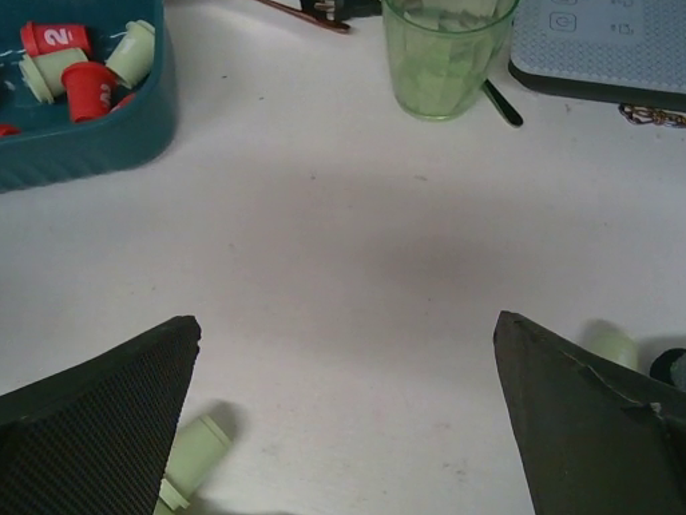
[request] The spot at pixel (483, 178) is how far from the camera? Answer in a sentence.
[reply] It's roughly 357 mm from the lens.
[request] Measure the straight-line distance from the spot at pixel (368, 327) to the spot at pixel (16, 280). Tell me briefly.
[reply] Estimated: 233 mm.
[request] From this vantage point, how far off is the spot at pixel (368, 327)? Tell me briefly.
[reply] Close to 316 mm.
